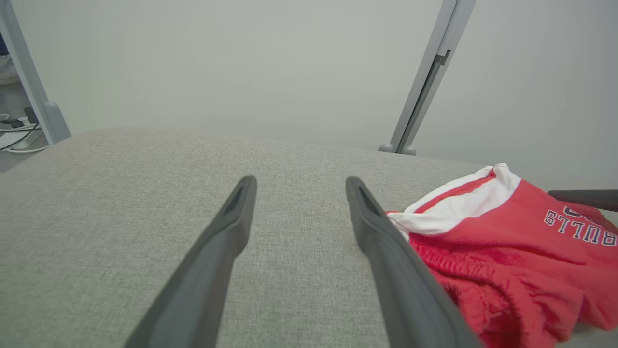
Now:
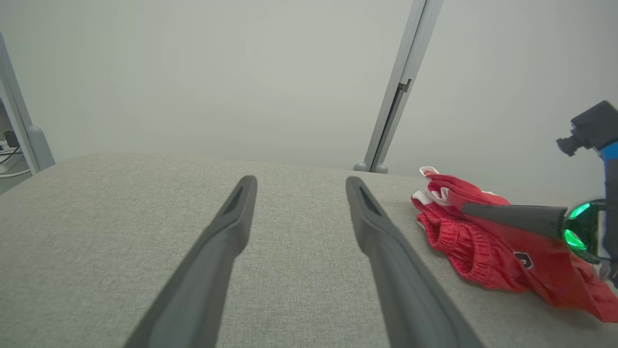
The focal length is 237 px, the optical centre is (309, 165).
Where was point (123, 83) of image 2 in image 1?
[136, 55]
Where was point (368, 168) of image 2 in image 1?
[394, 149]
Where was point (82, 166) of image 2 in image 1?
[92, 140]
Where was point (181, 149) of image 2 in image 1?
[197, 125]
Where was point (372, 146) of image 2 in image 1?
[400, 125]
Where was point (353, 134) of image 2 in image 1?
[380, 112]
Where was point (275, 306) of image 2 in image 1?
[306, 312]
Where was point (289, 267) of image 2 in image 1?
[321, 263]
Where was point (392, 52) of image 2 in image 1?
[431, 18]
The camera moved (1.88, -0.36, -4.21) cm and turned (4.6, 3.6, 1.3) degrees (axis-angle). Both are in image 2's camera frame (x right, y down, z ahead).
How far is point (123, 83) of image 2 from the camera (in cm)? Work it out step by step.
Same point in image 1: (136, 55)
Lens distortion: small
Corrected for the turn = (136, 55) rotated by (-4.6, -3.6, -1.3) degrees = (116, 77)
Parallax in x = 116 - 123 = -7 px, too small to triangulate
Depth ≈ 60.2 cm
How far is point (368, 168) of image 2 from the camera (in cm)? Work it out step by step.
Same point in image 1: (394, 149)
Lens distortion: small
Corrected for the turn = (394, 149) rotated by (-4.6, -3.6, -1.3) degrees = (377, 166)
Parallax in x = 377 - 368 = 9 px, too small to triangulate
Depth ≈ 75.7 cm
